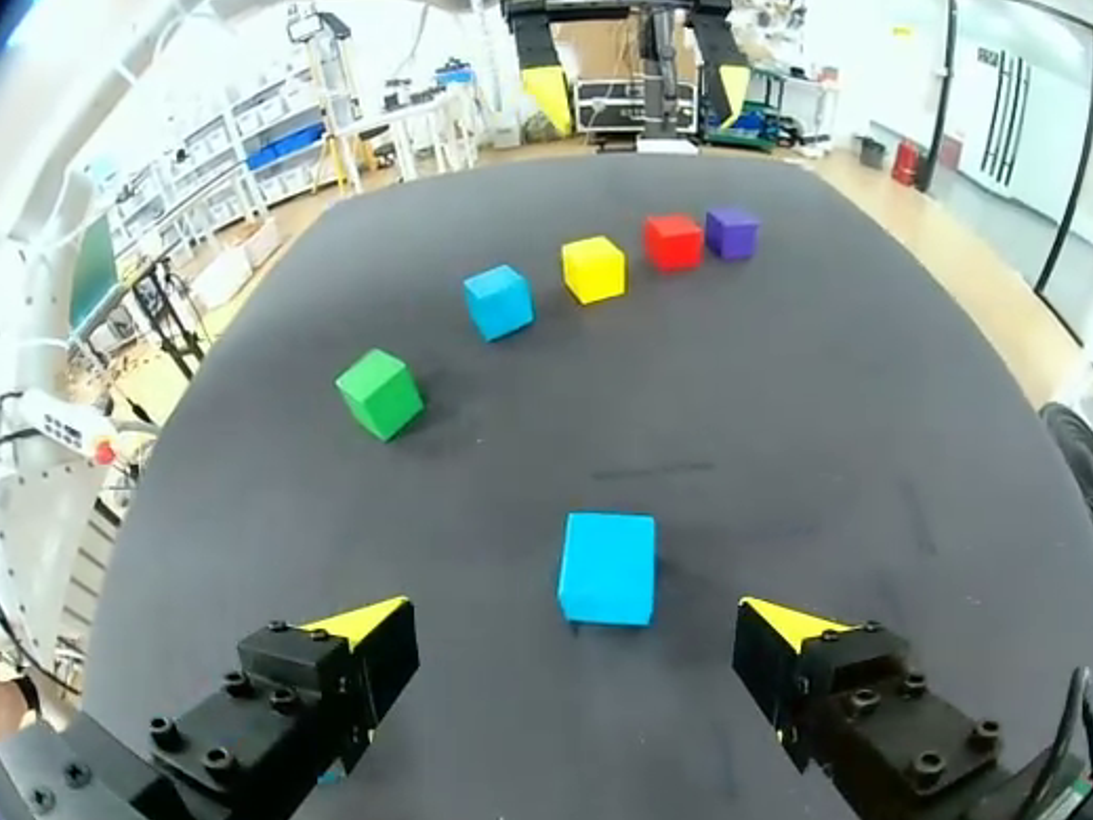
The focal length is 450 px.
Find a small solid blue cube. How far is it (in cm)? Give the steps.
Pixel: (608, 568)
Opposite edges: (560, 569), (654, 569)
Apparent size = 654 - 560 = 94 px
Actual size ≈ 3.0 cm
Depth = focal length × actual size / apparent size = 450 × 3.0 / 94 = 14.4 cm
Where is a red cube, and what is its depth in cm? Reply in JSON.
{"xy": [673, 238], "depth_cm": 27.7}
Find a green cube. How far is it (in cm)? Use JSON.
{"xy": [379, 390], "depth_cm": 19.4}
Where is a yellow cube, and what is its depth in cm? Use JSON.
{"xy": [593, 263], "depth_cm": 25.5}
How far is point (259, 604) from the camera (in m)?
0.156
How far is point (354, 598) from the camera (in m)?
0.160
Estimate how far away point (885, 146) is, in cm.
300.6
